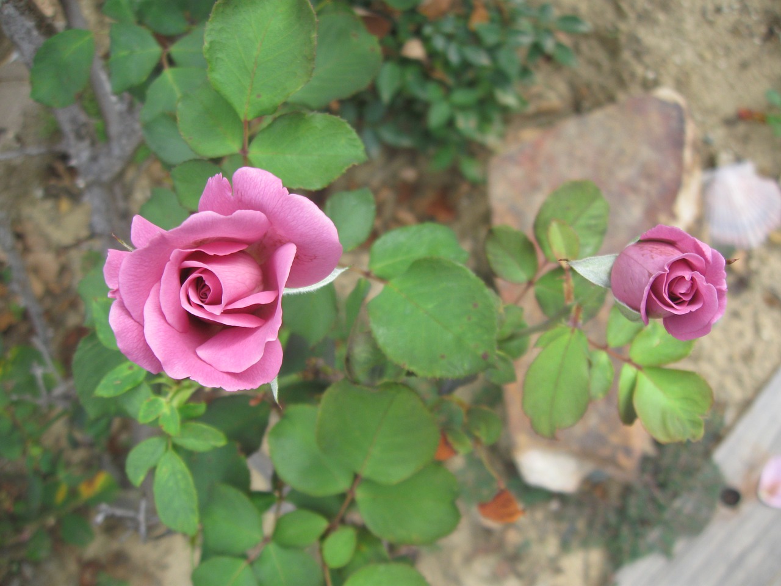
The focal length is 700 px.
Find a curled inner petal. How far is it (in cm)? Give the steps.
Position in the image: (224, 289)
Opposite edges: (180, 273), (271, 303)
Size in pixels = √((271 − 180)² + (303 − 273)²) = 96 px
Actual size ≈ 3.6 cm
Distance = focal length × actual size ÷ size in pixels = 700 × 3.6 ÷ 96 = 26.2 cm
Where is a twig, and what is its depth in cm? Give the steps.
Position in the image: (125, 515)
Opposite edges: (97, 511), (155, 521)
Size in pixels = √((155 − 97)² + (521 − 511)²) = 59 px
Actual size ≈ 4.5 cm
Distance = focal length × actual size ÷ size in pixels = 700 × 4.5 ÷ 59 = 53.4 cm
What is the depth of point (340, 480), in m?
0.417
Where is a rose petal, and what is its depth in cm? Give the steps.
Position in the image: (179, 239)
Opposite edges: (119, 287), (255, 211)
Size in pixels = √((255 − 119)² + (287 − 211)²) = 156 px
Actual size ≈ 5.8 cm
Distance = focal length × actual size ÷ size in pixels = 700 × 5.8 ÷ 156 = 26.0 cm
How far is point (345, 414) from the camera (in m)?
0.392
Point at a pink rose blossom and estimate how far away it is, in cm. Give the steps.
Position in the image: (218, 282)
Opposite edges: (131, 359), (312, 202)
Size in pixels = √((312 − 131)² + (359 − 202)²) = 240 px
Actual size ≈ 9.1 cm
Distance = focal length × actual size ÷ size in pixels = 700 × 9.1 ÷ 240 = 26.5 cm
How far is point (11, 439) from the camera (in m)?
0.559
